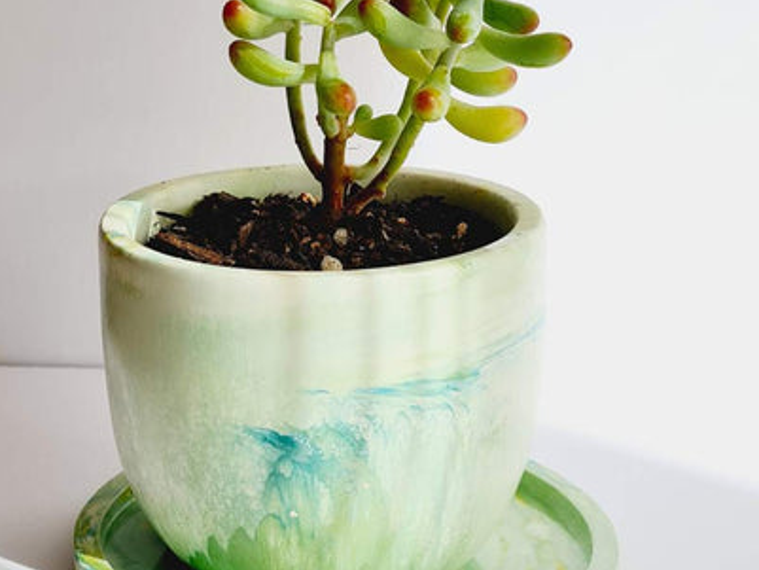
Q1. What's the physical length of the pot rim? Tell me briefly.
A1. 92 mm or so.

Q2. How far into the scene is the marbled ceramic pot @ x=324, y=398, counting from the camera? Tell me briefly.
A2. Depth: 410 mm.

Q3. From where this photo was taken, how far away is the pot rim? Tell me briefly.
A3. I'd estimate 424 mm.

